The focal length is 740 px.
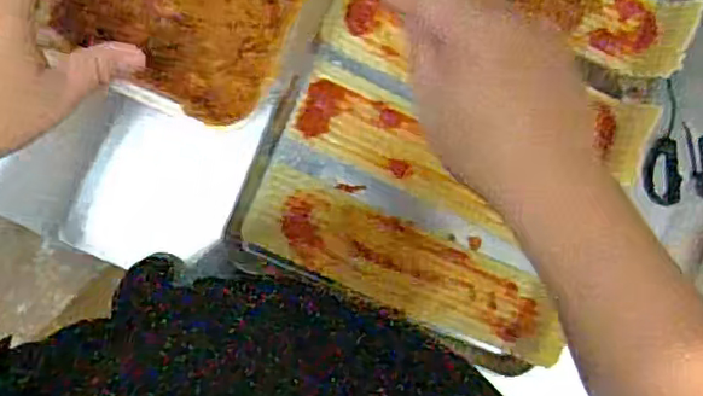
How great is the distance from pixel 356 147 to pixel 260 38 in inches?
6.70

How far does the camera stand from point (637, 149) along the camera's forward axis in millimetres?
642

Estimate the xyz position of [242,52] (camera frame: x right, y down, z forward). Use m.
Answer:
(-0.072, -0.097, 0.488)

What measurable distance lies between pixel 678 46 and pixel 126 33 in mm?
447

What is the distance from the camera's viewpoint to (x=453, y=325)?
64.2 cm

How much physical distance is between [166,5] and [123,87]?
0.096 metres

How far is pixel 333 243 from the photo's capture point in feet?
2.093

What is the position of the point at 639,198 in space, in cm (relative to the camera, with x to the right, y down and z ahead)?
(25.5, 0.0, 64.5)

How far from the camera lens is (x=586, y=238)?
0.367m

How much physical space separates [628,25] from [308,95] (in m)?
0.286

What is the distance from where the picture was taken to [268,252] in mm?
623

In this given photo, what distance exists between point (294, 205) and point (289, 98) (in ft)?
0.299

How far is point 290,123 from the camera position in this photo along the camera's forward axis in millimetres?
620

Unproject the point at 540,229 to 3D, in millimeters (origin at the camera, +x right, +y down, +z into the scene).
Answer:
(96, 16, 369)

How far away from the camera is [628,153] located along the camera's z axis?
2.113 ft

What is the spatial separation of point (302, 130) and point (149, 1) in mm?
170

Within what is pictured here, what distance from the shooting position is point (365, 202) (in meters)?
0.640

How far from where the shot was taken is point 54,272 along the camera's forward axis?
124.3 centimetres
